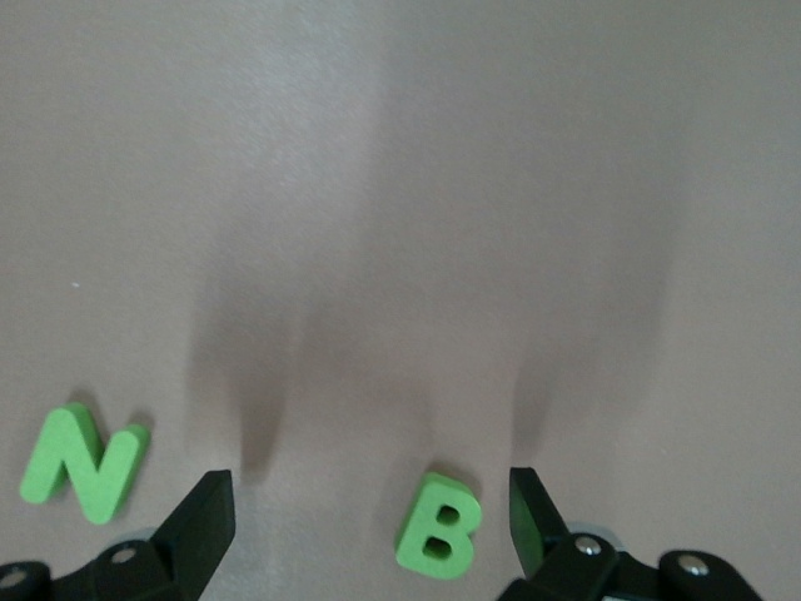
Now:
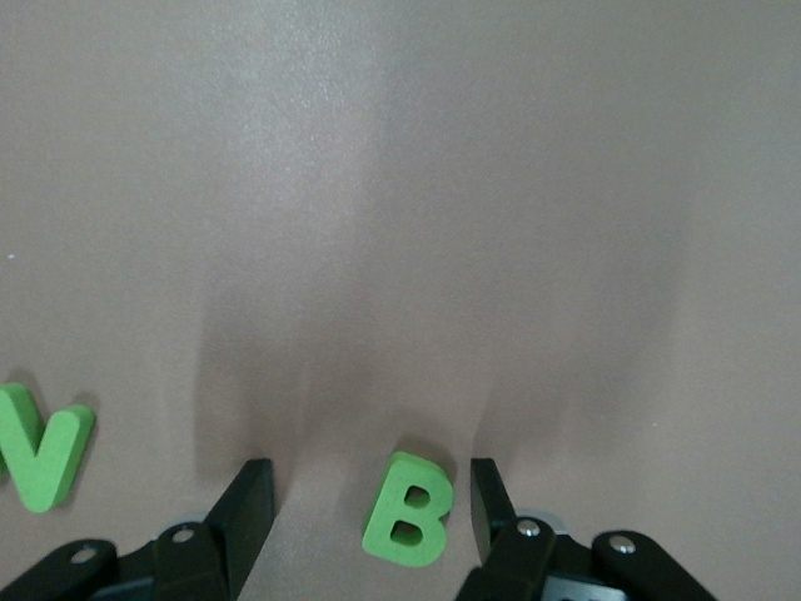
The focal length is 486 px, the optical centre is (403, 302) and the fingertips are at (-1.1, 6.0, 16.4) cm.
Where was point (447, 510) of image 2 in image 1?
[475, 527]
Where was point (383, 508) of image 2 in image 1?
[416, 525]
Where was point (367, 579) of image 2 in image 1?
[399, 590]
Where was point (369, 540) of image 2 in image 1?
[403, 554]
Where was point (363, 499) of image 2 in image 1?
[395, 513]
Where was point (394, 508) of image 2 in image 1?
[426, 525]
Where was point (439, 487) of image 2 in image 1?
[468, 506]
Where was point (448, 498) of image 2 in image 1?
[476, 516]
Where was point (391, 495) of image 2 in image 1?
[423, 513]
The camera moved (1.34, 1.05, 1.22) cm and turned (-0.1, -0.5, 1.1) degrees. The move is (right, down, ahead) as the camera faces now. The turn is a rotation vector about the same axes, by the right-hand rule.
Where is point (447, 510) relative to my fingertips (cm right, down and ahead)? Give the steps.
Same point in image 1: (475, 527)
Lens distortion: small
Corrected for the turn = (475, 527) rotated by (0.1, 0.5, -1.1) degrees = (484, 525)
Shift in x = 484 - 447 = 37 px
Pixels from centre = 484 - 403 = 81 px
Depth = (focal length * move right - pixels from centre * move ahead) / shift = (486 * 1.34 - 81 * 1.22) / 37 = (651.24 - 98.82) / 37 = 552.42 / 37 = 14.9 cm
Right of the camera = (x - centre x) * depth / focal length = (447 - 403) * 14.9 / 486 = 1.3 cm
Down from the camera = (y - centre y) * depth / focal length = (510 - 302) * 14.9 / 486 = 6.4 cm
From the fingertips = (right, down, depth) - fingertips = (1.3, 6.4, 14.9) - (-1.1, 6.0, 16.4) = (2.4, 0.4, -1.5) cm
Would the fingertips close on that exact spot? maybe
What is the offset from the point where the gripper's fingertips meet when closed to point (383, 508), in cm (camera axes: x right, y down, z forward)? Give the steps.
Same point in image 1: (416, 525)
Lens distortion: small
Corrected for the turn = (416, 525) rotated by (0.1, 0.5, -1.1) degrees = (425, 524)
Shift in x = 425 - 383 = 42 px
Pixels from centre = 425 - 403 = 22 px
Depth = (focal length * move right - pixels from centre * move ahead) / shift = (486 * 1.34 - 22 * 1.22) / 42 = (651.24 - 26.84) / 42 = 624.4 / 42 = 14.9 cm
Right of the camera = (x - centre x) * depth / focal length = (383 - 403) * 14.9 / 486 = -0.6 cm
Down from the camera = (y - centre y) * depth / focal length = (508 - 302) * 14.9 / 486 = 6.3 cm
From the fingertips = (right, down, depth) - fingertips = (-0.6, 6.3, 14.9) - (-1.1, 6.0, 16.4) = (0.5, 0.3, -1.5) cm
Would the fingertips close on that exact spot? yes
